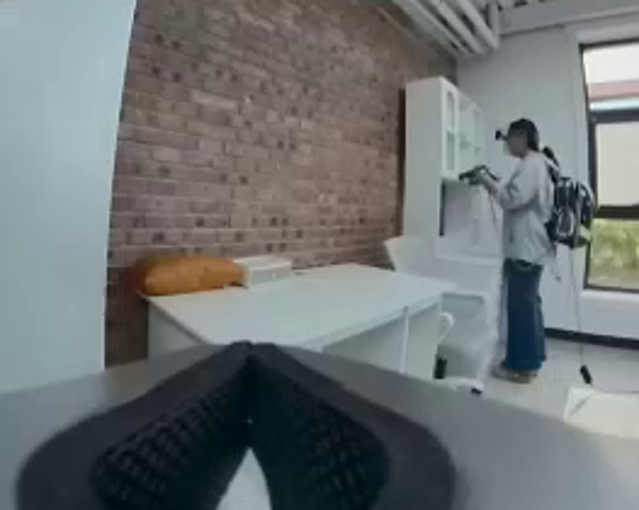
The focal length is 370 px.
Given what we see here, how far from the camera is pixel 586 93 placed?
2818 millimetres

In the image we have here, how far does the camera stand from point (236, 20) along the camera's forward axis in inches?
50.08

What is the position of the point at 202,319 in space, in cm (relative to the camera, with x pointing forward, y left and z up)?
(98.3, 31.2, -18.4)

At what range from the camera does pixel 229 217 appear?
143.2 centimetres

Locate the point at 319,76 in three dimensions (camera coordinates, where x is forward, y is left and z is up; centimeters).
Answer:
(172.2, -2.1, 89.9)

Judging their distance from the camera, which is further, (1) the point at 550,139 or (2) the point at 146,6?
(1) the point at 550,139

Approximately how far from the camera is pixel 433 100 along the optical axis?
7.291ft

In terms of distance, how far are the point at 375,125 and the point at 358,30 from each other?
595 millimetres

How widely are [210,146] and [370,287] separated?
0.858 meters

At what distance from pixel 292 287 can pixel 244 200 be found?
0.408m

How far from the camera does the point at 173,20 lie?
3.497ft

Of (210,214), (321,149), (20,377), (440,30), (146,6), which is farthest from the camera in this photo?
(440,30)

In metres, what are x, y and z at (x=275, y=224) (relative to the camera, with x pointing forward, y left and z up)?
(1.643, 0.194, 0.133)

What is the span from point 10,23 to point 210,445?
1.845ft

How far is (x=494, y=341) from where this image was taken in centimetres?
203.1

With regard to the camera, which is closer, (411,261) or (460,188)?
(411,261)

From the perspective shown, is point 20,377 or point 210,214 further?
point 210,214

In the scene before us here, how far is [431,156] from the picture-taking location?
2.288 m

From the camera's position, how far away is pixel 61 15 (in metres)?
0.367

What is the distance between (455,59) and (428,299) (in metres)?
2.883

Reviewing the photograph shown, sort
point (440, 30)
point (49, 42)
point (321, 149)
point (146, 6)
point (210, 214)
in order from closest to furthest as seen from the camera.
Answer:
point (49, 42) < point (146, 6) < point (210, 214) < point (321, 149) < point (440, 30)

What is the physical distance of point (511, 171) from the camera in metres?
3.171

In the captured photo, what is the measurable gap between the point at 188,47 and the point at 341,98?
38.13 inches
